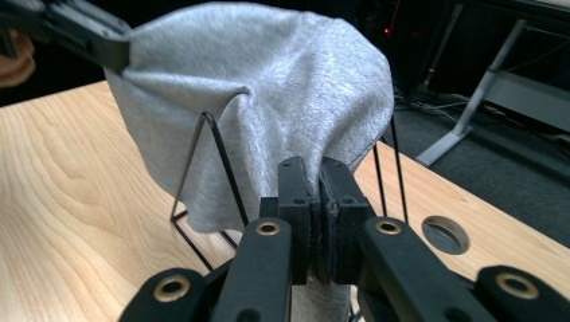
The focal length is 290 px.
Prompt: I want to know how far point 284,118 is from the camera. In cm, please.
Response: Depth: 14.0 centimetres.

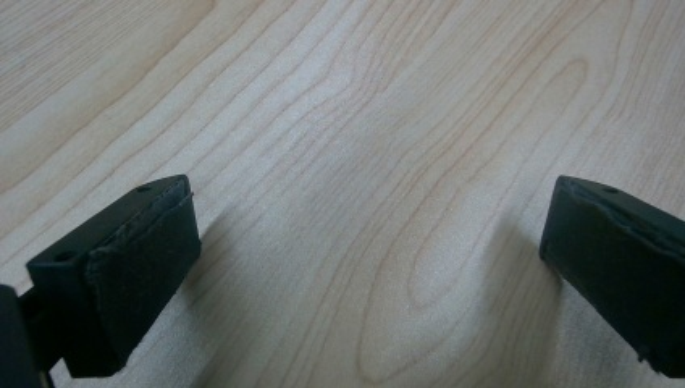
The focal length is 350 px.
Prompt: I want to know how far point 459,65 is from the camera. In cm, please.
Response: Depth: 14.3 centimetres.

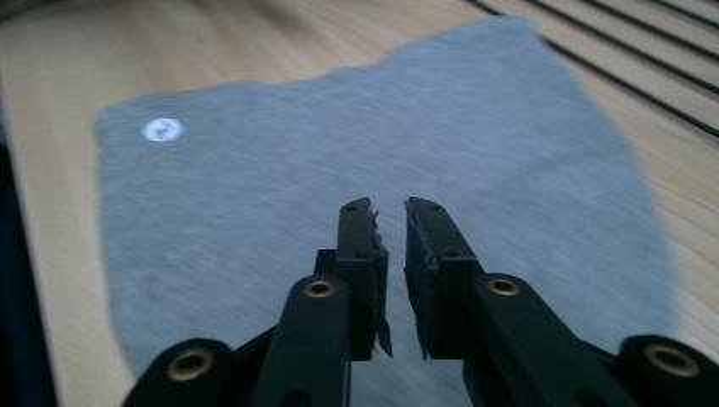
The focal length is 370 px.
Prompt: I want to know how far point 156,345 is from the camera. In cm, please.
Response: Depth: 14.5 centimetres.

